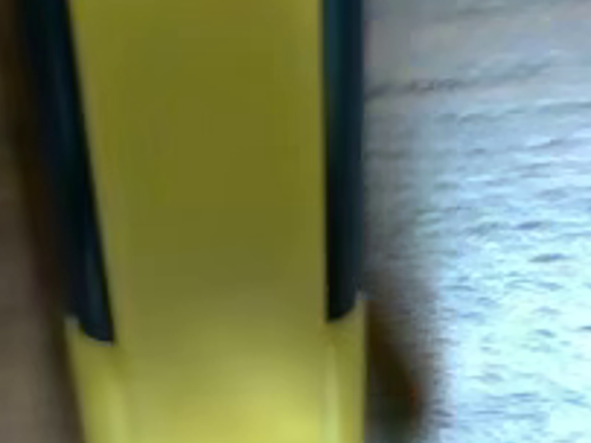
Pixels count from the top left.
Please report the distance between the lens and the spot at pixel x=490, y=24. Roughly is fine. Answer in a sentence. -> The camera is 8 centimetres from the spot at pixel x=490, y=24.
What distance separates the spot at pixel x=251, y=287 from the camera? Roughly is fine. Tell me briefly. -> Maybe 7 centimetres.
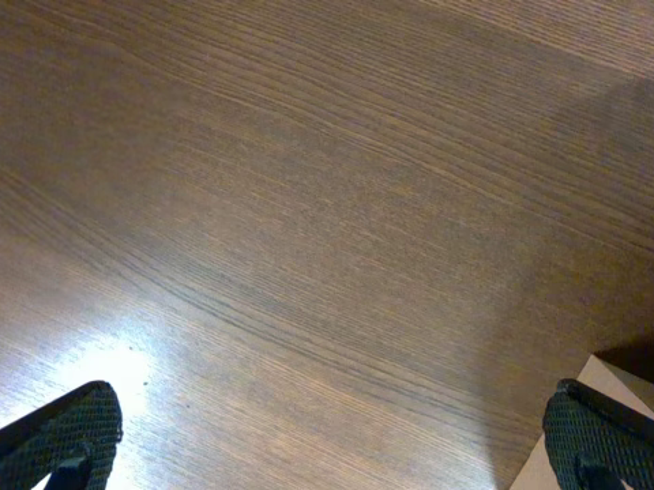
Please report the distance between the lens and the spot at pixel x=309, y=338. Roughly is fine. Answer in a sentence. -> The camera is 34 centimetres from the spot at pixel x=309, y=338.
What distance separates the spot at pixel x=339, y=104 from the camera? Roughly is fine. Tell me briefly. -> Maybe 32 centimetres.
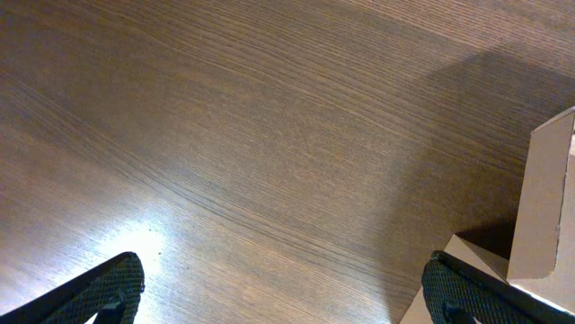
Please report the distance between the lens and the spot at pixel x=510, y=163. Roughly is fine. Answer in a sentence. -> The camera is 29 centimetres from the spot at pixel x=510, y=163.
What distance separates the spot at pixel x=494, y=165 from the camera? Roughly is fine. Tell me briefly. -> Maybe 29 centimetres.
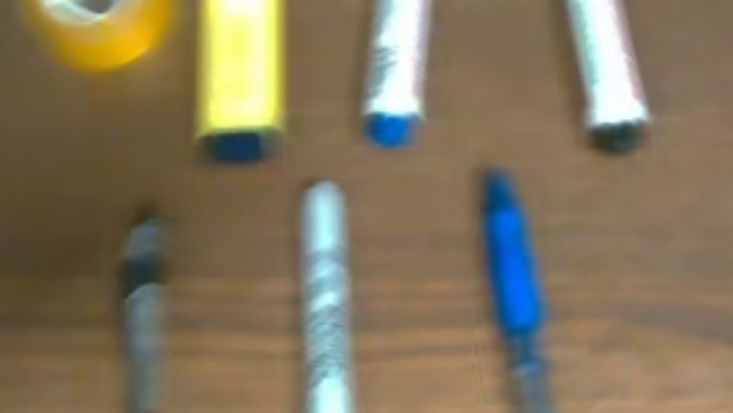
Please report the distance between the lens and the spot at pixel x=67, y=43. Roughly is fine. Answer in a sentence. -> The camera is 32 centimetres from the spot at pixel x=67, y=43.
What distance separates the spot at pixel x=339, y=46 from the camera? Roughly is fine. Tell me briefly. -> Maybe 33 centimetres.
